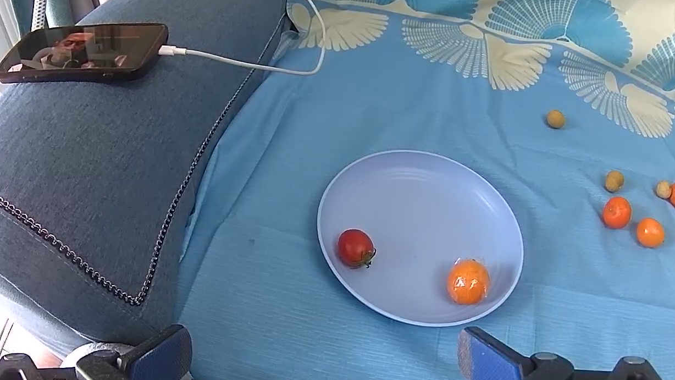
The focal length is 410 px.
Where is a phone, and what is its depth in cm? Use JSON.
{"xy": [89, 53], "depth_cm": 27.6}
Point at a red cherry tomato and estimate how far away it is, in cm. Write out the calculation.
Position in the image: (355, 248)
Opposite edges: (338, 240), (373, 256)
Size in pixels = sqrt((373 - 338)^2 + (256 - 240)^2) = 38 px
Actual size ≈ 3.3 cm
Distance from the camera = focal length * actual size / size in pixels = 410 * 3.3 / 38 = 35.6 cm
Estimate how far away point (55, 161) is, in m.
0.233
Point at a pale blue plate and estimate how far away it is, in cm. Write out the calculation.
Position in the image: (428, 211)
Opposite edges: (318, 207), (521, 269)
Size in pixels = sqrt((521 - 318)^2 + (269 - 207)^2) = 212 px
Actual size ≈ 19.6 cm
Distance from the camera = focal length * actual size / size in pixels = 410 * 19.6 / 212 = 37.9 cm
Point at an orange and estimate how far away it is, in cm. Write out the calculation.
Position in the image: (468, 281)
Opposite edges: (468, 259), (468, 304)
Size in pixels = 304 - 259 = 45 px
Actual size ≈ 3.8 cm
Distance from the camera = focal length * actual size / size in pixels = 410 * 3.8 / 45 = 34.6 cm
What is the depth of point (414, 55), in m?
0.576
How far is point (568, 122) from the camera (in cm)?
50.7
